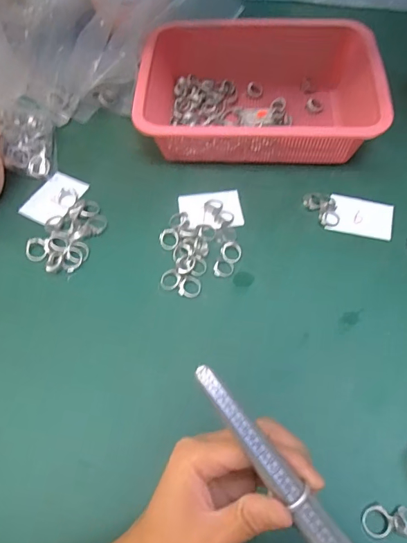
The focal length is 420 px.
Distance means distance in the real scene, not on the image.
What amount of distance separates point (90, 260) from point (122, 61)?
0.988ft

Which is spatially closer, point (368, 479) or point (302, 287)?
point (368, 479)

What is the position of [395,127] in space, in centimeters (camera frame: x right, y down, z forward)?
(26.9, -20.2, 59.2)

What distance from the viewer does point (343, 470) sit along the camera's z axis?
38.3cm

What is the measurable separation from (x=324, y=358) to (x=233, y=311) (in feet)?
0.34

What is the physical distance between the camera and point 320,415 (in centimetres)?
41.0

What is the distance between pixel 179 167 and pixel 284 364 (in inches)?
11.73

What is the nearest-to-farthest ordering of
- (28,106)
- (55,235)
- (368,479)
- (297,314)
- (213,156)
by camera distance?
(368,479)
(297,314)
(55,235)
(213,156)
(28,106)

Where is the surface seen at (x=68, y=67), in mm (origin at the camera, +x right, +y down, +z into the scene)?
(-197, -298, 619)

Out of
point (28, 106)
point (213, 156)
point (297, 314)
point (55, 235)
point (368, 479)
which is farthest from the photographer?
point (28, 106)

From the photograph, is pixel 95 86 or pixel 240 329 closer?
pixel 240 329

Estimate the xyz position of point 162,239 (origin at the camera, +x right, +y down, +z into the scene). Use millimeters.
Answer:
(-48, -38, 498)

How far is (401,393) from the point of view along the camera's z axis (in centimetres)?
40.6

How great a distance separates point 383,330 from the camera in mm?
438

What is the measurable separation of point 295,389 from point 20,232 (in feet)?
1.20

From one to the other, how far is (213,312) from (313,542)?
26.6 centimetres

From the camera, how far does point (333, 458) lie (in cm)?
39.0

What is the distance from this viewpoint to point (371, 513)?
35.2 cm

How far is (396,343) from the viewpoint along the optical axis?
16.99 inches

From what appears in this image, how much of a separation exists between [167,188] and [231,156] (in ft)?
0.33

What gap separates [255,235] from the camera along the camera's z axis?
1.641ft

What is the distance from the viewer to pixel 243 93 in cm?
63.0

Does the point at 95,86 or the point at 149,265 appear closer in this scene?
the point at 149,265
